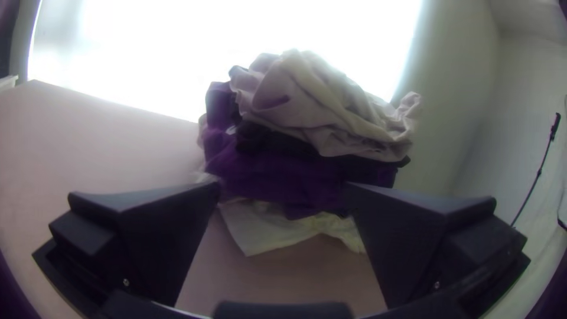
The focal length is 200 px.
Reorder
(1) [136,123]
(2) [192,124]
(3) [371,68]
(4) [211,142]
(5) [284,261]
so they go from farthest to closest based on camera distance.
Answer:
(3) [371,68] > (2) [192,124] > (1) [136,123] > (4) [211,142] > (5) [284,261]

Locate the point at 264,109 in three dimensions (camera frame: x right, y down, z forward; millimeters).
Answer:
(-20, -28, 213)

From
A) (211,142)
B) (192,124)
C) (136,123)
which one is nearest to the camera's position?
(211,142)

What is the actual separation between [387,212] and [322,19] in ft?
2.235

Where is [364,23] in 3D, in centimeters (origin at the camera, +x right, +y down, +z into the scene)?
(29.4, -41.0, 61.7)

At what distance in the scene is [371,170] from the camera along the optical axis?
0.875 feet

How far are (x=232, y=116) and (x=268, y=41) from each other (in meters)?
0.404

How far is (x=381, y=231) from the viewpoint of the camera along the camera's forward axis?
0.069 metres

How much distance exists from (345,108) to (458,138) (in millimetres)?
1207

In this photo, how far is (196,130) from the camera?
47.6 cm

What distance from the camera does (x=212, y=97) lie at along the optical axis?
32.2cm

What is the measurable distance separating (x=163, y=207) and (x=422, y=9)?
1.034m

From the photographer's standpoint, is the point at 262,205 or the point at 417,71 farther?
the point at 417,71

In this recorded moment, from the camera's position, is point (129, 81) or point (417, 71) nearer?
point (129, 81)

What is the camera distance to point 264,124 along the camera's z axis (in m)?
0.226

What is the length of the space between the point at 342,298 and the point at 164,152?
0.380 metres

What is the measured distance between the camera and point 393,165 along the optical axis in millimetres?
293

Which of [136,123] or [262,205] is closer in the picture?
[262,205]

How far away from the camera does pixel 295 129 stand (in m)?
0.232

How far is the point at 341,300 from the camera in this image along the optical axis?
0.570ft

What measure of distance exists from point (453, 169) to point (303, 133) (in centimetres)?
139.9

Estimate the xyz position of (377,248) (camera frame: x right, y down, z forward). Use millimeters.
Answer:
(39, 48, 70)

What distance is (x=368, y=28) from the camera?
2.055 feet
